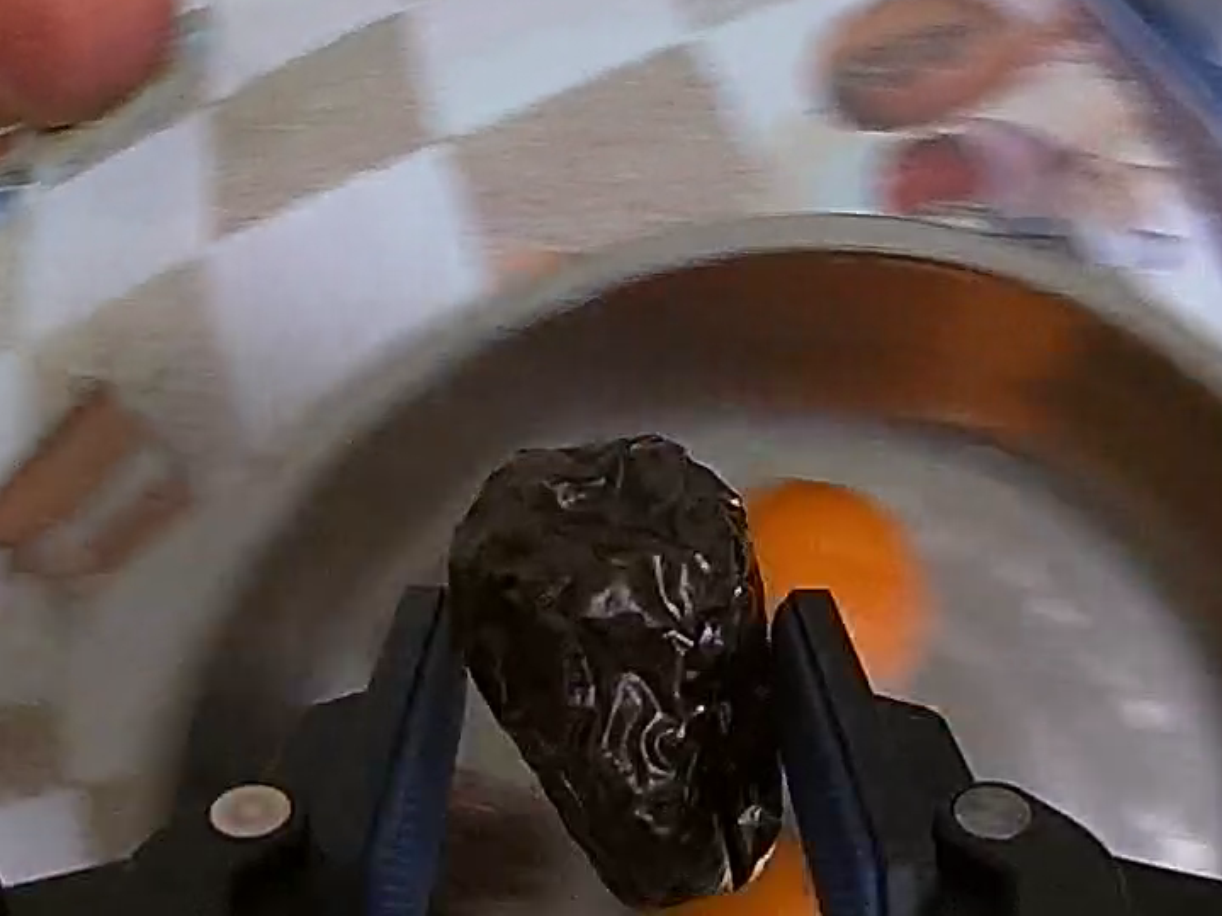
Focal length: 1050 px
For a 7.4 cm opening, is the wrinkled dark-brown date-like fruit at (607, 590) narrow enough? yes
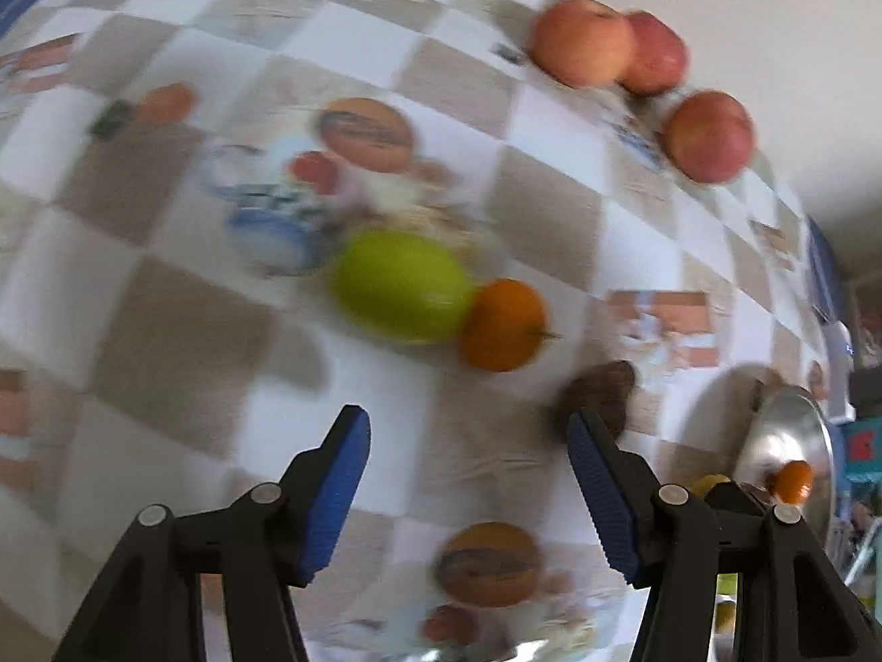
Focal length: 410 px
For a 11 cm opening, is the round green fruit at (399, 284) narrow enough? yes
